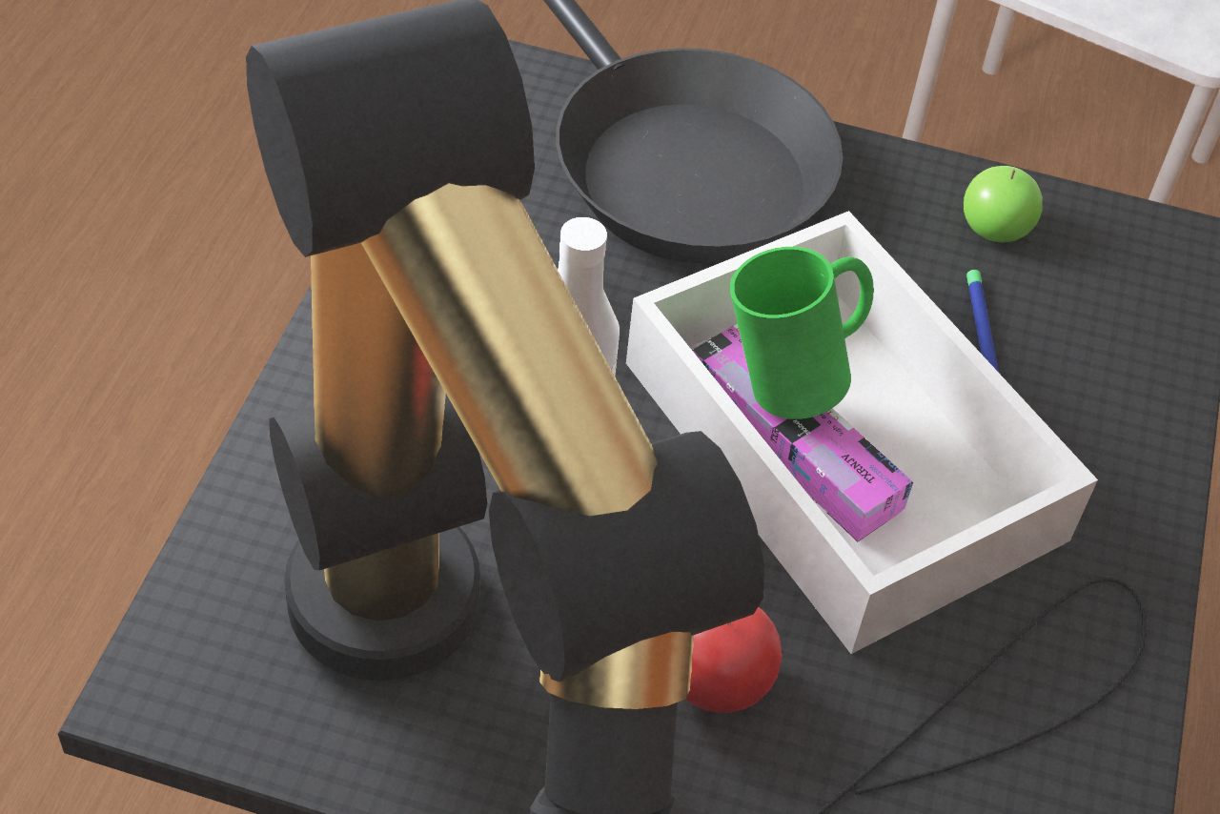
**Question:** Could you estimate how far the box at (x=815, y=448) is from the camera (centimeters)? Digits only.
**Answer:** 134

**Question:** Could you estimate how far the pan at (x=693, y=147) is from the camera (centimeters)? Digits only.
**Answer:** 158

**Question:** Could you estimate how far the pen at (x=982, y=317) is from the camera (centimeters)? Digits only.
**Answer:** 147

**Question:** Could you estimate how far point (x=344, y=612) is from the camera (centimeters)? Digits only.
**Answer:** 123

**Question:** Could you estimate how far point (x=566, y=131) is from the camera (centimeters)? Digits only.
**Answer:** 154

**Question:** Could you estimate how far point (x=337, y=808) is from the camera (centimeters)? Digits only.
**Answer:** 118

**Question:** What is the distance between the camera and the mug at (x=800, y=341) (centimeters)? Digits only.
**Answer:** 128

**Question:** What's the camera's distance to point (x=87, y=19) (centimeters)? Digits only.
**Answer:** 307

